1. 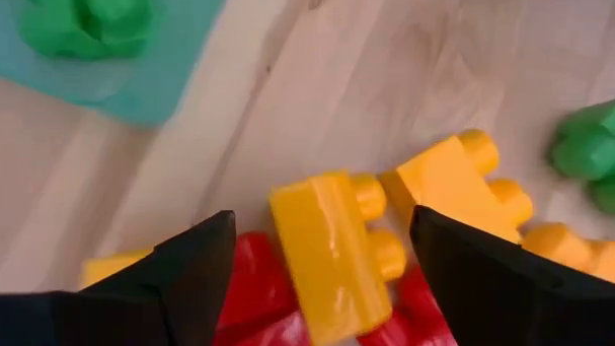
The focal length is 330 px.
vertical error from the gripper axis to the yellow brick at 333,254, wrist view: 0.03 meters down.
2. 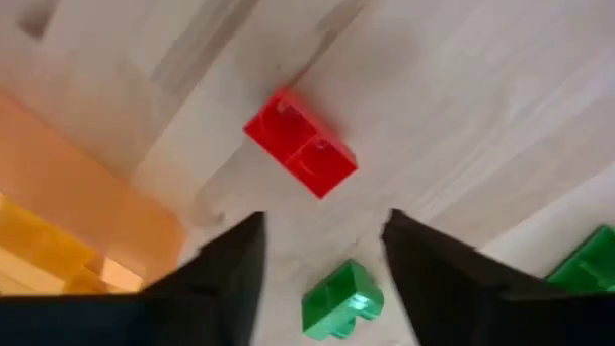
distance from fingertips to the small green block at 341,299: 0.15 meters.
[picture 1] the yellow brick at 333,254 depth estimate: 0.14 meters.
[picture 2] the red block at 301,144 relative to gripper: 0.01 meters to the left; 0.00 meters up; 0.09 meters forward.
